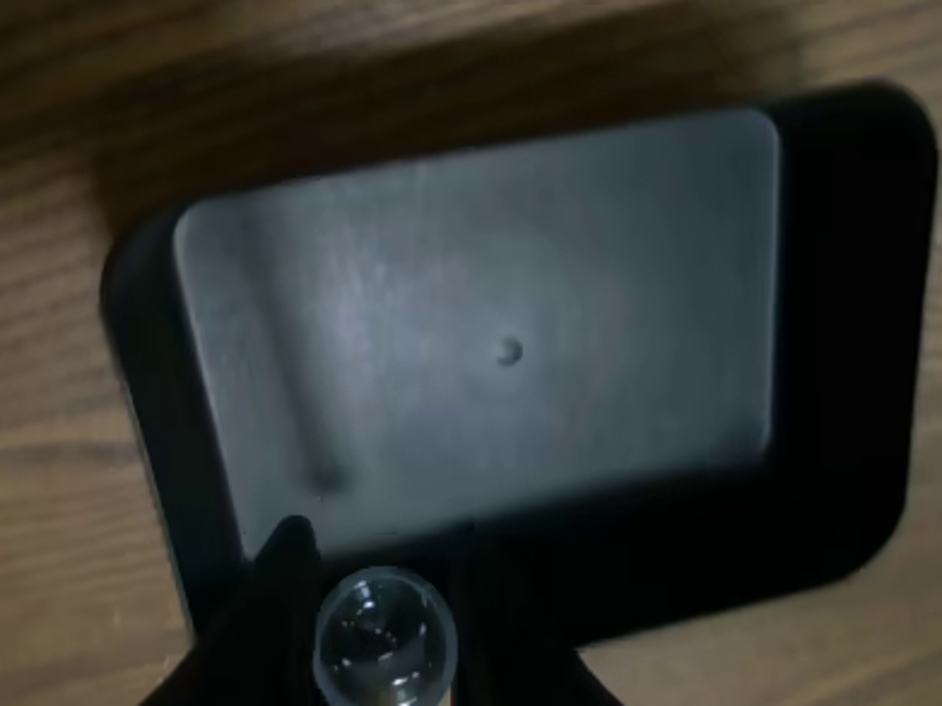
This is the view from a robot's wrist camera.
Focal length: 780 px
how long is the black rectangular tray

Roughly 0.182 meters.

What distance is the black rectangular tray from the camera at?

Roughly 0.215 meters.

Find the true width of the black rectangular tray.

Roughly 0.127 meters.

